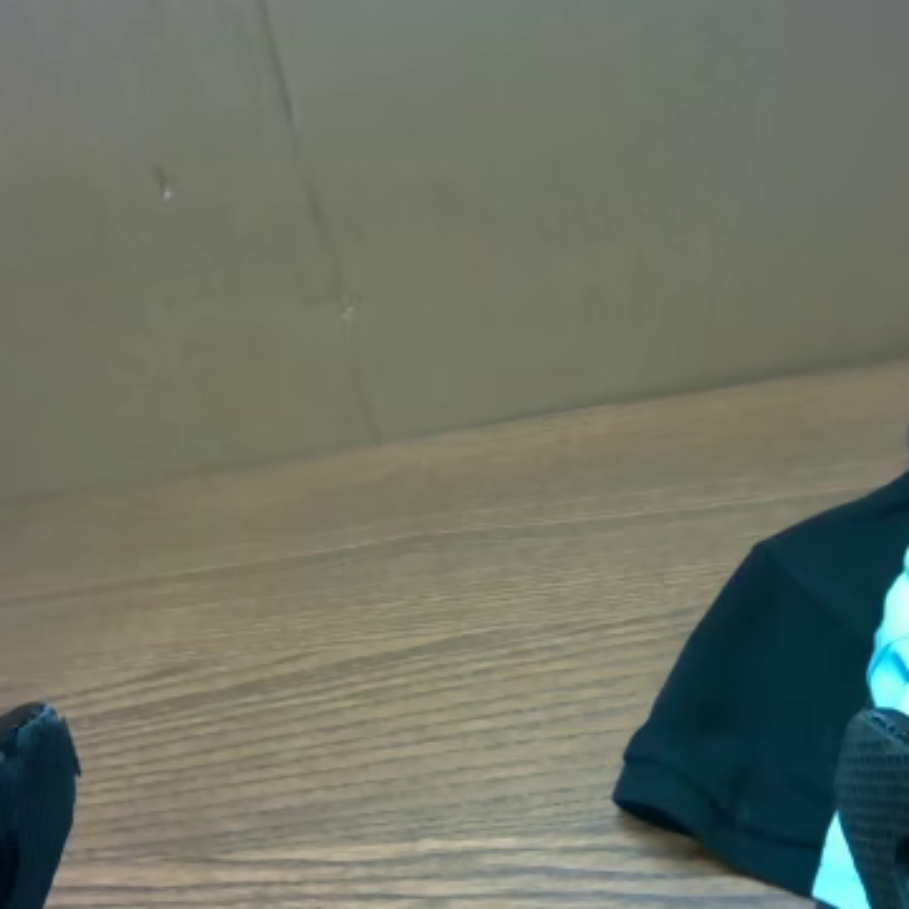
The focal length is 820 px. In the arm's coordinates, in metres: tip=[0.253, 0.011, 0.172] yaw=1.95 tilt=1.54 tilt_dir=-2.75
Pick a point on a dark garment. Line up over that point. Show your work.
Dark garment: pixel (733, 746)
Spot straight below the gripper: below the image
Offset right in the image ≈ 0.068 m
Offset up in the image ≈ 0.154 m
Image right, in the arm's axes = (cos(yaw), sin(yaw)) = (cos(1.95), sin(1.95)) = (-0.370, 0.929)
Image up, in the arm's axes = (-sin(yaw), cos(yaw)) = (-0.929, -0.370)
Move = offset right × image right + offset up × image up = 0.068 × (-0.370, 0.929) + 0.154 × (-0.929, -0.370) = (-0.168, 0.006) m
New position = tip + move = (0.253, 0.011) + (-0.168, 0.006) = (0.085, 0.017) m
Distance to move = √((-0.168)² + 0.006²) = 0.168 m
Lined up before the move (within 0.02 m)? 0.168 ≥ 0.02, so no
